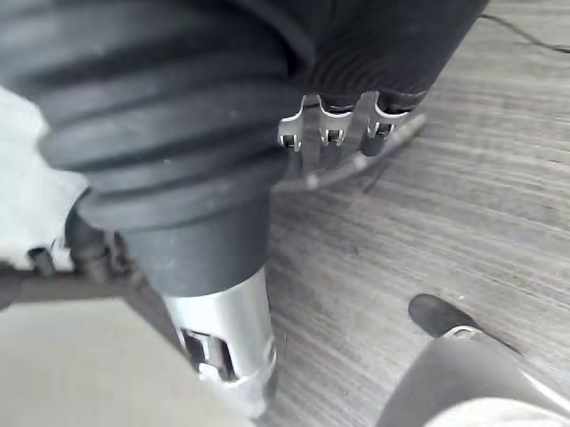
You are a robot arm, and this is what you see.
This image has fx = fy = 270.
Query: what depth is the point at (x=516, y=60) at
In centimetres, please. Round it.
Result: About 52 cm.
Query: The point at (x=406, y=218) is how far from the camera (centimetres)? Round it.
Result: Roughly 57 cm from the viewpoint.
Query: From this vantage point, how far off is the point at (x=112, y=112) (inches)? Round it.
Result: Its depth is about 2 in.
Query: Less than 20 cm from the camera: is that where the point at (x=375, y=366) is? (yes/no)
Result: no
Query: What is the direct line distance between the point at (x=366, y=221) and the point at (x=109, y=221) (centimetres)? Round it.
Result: That's roughly 59 cm.
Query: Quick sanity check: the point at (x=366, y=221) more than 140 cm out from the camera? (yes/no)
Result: no
